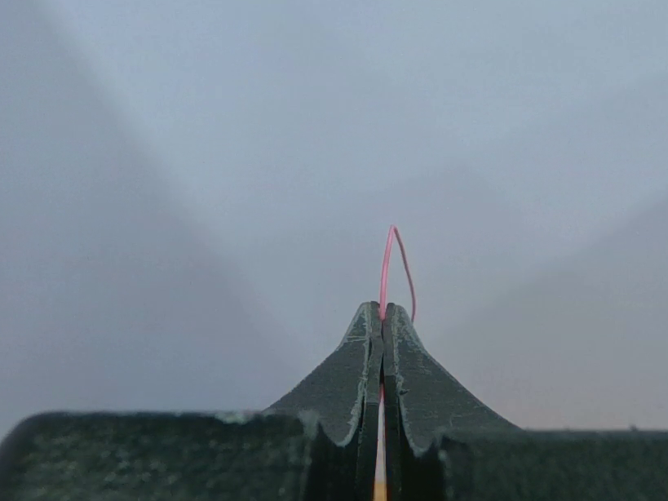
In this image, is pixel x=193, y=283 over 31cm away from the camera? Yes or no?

yes

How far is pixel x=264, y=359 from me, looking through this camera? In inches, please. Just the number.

26.4

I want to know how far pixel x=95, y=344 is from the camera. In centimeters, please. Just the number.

64.2

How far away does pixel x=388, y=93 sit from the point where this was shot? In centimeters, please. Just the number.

50.9

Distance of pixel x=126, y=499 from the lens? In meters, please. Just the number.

0.031

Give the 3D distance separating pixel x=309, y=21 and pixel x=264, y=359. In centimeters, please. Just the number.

39.6

